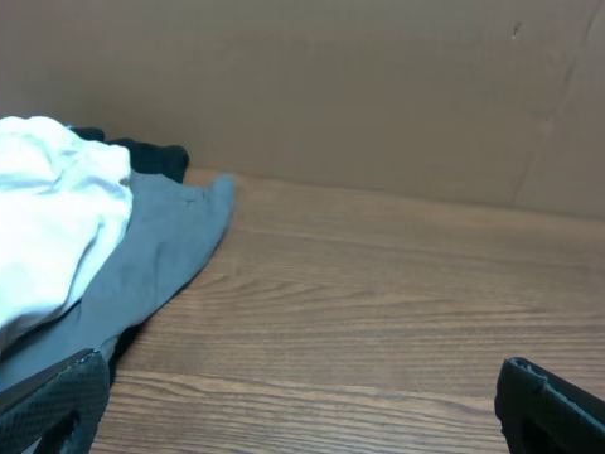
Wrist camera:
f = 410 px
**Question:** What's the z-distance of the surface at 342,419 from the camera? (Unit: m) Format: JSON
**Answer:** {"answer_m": 0.281}

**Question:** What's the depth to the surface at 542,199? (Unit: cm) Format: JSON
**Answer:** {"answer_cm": 65.6}

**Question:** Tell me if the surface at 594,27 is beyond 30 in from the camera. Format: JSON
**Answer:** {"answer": false}

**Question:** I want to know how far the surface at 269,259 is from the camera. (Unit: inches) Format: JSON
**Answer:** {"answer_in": 17.1}

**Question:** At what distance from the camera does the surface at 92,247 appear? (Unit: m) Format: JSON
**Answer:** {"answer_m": 0.349}

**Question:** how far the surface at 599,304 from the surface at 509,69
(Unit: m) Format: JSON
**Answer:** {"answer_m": 0.319}

